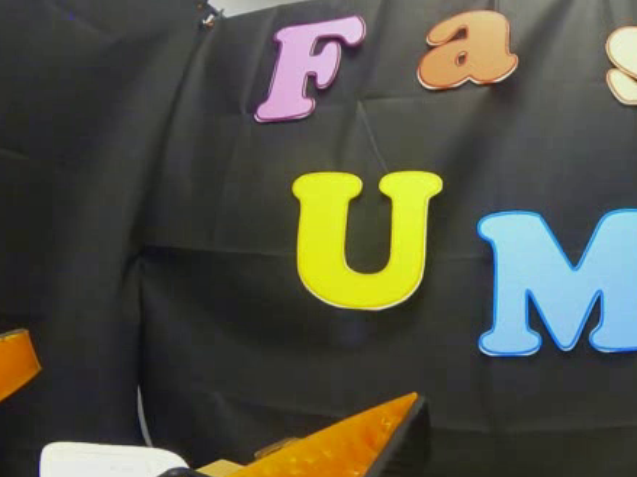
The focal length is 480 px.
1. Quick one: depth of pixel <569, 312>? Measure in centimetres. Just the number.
74.2
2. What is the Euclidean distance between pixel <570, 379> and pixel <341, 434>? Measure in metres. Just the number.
0.763
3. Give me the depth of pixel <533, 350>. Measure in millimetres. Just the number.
762
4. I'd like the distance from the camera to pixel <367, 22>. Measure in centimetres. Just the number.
109.3
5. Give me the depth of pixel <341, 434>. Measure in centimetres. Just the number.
13.0
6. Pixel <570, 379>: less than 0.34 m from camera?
no
